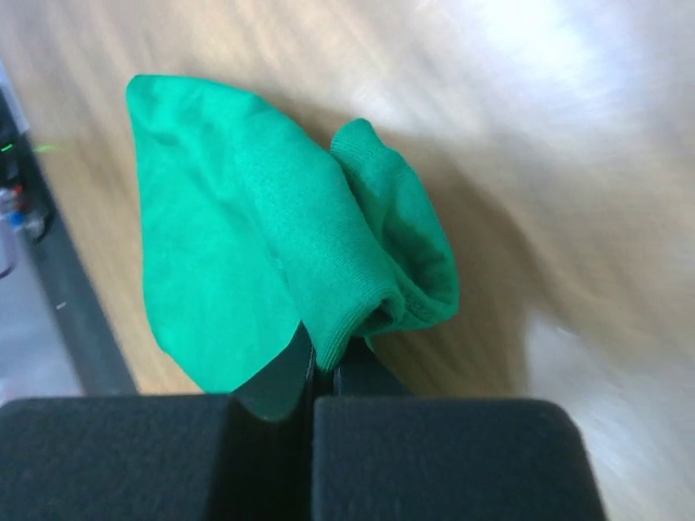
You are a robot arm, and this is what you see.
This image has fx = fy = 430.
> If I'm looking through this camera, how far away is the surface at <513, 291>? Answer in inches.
7
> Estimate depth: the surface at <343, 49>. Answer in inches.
8
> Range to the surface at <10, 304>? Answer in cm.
63
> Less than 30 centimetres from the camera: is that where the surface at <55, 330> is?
Nope
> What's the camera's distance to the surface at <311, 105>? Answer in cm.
23
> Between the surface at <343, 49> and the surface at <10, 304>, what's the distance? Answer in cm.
68
